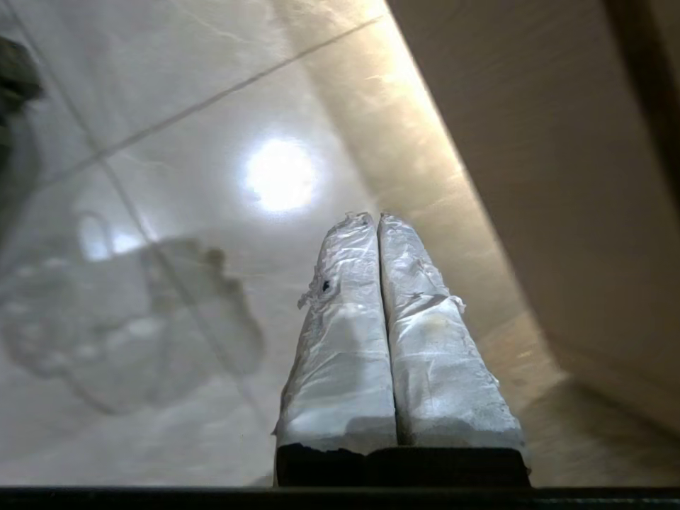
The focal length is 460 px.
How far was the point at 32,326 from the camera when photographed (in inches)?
26.65

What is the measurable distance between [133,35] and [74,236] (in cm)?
30.5

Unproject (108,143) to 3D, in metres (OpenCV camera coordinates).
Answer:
(-0.339, -0.163, 0.659)

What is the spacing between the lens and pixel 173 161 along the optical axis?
2.238 feet

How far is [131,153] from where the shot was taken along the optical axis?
0.67m

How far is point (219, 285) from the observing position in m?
0.72

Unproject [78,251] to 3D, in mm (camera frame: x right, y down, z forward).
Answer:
(-392, -5, 675)

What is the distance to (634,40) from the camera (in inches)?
11.27

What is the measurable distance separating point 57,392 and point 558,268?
0.73m

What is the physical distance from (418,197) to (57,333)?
0.61 metres

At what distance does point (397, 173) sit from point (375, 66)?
0.17 m

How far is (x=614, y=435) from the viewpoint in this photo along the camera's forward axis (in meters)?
0.54

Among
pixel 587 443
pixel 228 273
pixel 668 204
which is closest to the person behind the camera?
pixel 668 204

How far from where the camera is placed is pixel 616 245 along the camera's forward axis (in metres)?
0.41

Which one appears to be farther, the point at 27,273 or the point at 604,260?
the point at 27,273

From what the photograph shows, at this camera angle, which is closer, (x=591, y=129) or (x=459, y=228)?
(x=591, y=129)

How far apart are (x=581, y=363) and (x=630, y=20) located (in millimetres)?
446

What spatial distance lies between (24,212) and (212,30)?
1.260 feet

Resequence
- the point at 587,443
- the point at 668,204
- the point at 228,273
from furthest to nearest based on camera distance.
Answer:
the point at 228,273 > the point at 587,443 > the point at 668,204

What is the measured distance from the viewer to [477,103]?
471 millimetres

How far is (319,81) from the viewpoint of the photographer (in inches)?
28.14

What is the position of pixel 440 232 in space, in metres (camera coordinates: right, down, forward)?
(0.175, -0.039, 0.797)
